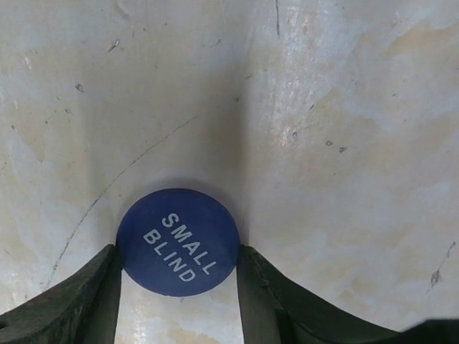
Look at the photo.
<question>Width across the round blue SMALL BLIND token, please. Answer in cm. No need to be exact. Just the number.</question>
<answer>5</answer>
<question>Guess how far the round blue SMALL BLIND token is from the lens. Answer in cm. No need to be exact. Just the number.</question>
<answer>14</answer>
